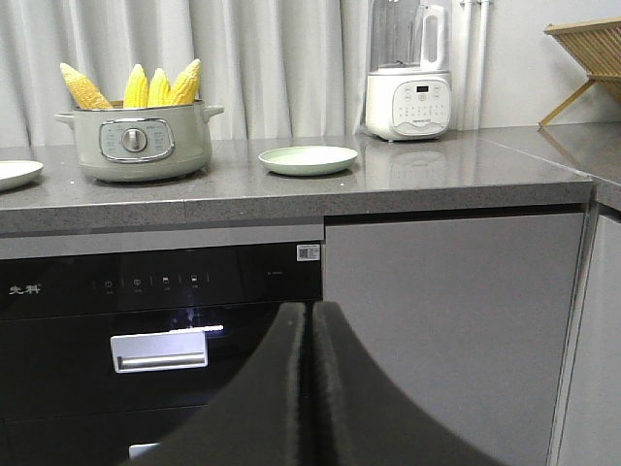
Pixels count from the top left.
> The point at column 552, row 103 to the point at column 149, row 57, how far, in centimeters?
114.6 cm
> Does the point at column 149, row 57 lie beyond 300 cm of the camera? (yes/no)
no
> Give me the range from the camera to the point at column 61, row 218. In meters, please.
0.755 m
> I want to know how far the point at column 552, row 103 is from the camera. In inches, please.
55.6 in
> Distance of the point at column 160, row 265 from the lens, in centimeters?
80.6 cm
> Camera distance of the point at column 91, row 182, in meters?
0.850 m
